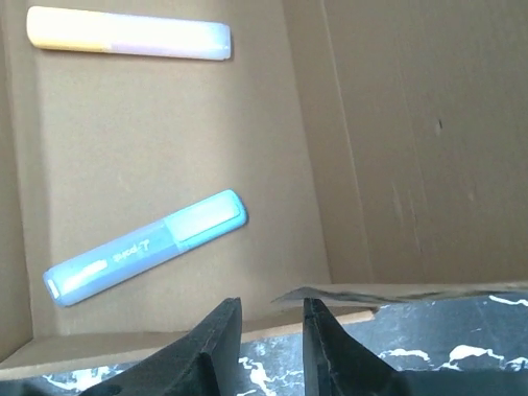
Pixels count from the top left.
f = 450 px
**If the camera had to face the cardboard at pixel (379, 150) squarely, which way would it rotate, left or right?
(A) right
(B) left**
A

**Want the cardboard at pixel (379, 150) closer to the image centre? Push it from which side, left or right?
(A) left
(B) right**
B

